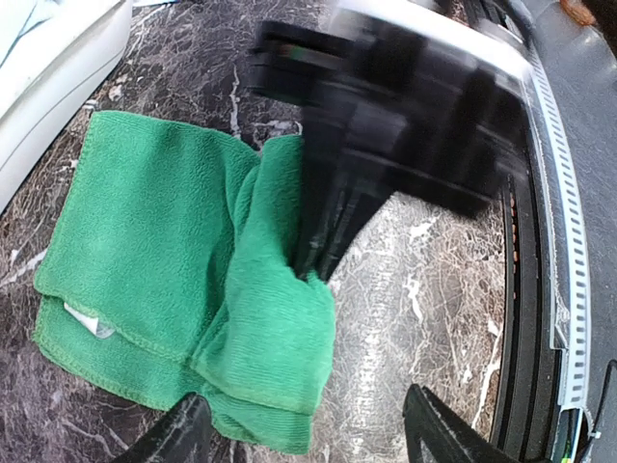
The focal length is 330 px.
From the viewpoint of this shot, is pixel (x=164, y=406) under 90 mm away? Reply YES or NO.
NO
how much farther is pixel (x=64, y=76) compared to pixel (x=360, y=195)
The gap is 31 mm.
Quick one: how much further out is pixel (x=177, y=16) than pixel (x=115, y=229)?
Around 80 mm, I think.
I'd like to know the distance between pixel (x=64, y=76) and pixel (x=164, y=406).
The distance is about 207 mm.
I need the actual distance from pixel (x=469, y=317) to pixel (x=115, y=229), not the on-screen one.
It's about 239 mm.
